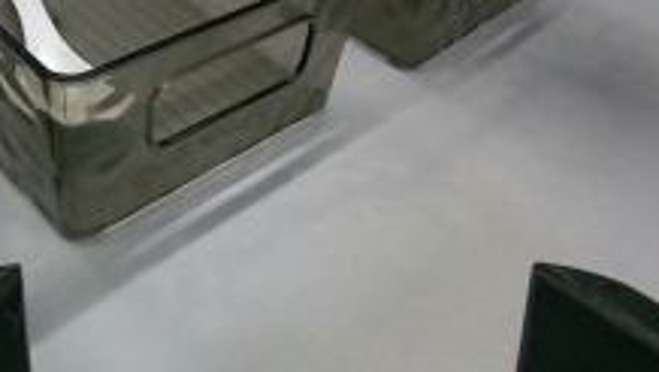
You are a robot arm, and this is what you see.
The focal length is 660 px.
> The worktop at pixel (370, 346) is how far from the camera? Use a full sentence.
The estimated depth of the worktop at pixel (370, 346) from the camera is 23.8 cm.
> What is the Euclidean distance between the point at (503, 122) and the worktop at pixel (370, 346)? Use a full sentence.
A straight line from the point at (503, 122) to the worktop at pixel (370, 346) would be 16.2 cm long.
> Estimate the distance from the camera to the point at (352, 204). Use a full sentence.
The distance between the lens and the point at (352, 204) is 28.6 cm.
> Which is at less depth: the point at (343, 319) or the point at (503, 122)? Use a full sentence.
Between the point at (343, 319) and the point at (503, 122), the lens is nearest to the point at (343, 319).
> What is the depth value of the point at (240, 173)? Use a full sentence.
The distance between the lens and the point at (240, 173) is 28.4 cm.
